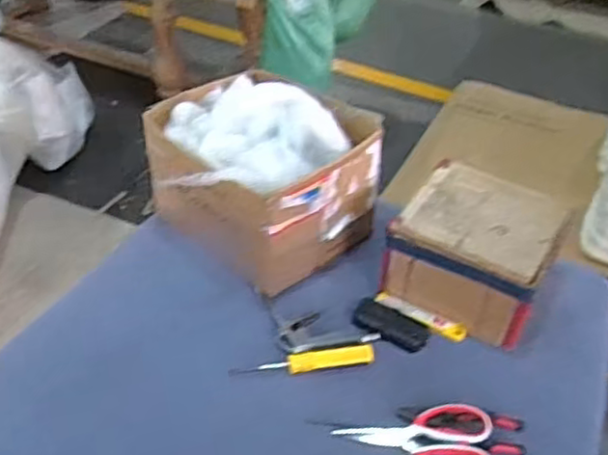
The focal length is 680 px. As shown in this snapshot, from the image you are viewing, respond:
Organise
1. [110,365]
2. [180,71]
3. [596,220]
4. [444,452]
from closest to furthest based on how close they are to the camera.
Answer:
[444,452], [110,365], [596,220], [180,71]

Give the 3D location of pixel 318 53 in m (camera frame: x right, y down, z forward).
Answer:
(0.052, -0.609, 2.396)

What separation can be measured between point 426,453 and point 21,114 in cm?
190.6

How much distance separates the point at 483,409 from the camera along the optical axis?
90.1 centimetres

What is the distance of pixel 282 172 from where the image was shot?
96.3 centimetres

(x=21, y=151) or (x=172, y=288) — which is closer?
(x=172, y=288)

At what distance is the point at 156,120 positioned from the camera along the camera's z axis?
3.365ft

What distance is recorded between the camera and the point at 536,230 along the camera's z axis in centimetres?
98.5

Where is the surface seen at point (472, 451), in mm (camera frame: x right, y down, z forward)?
(203, 271, 831)

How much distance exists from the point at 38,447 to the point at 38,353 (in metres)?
0.126

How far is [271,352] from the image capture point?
3.102 ft

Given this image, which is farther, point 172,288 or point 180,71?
point 180,71

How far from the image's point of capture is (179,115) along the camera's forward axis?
1054 millimetres

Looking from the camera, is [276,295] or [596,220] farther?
[596,220]

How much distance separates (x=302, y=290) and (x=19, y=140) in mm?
1585

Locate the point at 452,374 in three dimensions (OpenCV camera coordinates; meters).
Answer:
(0.200, 0.199, 0.928)

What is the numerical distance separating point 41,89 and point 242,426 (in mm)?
1796

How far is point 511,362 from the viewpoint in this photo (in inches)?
38.00

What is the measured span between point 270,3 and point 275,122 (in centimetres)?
131.0

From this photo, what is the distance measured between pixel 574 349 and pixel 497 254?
0.179 meters

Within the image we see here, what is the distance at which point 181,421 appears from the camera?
0.871m

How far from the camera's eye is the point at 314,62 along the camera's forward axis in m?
2.408

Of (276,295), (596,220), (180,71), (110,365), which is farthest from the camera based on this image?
(180,71)
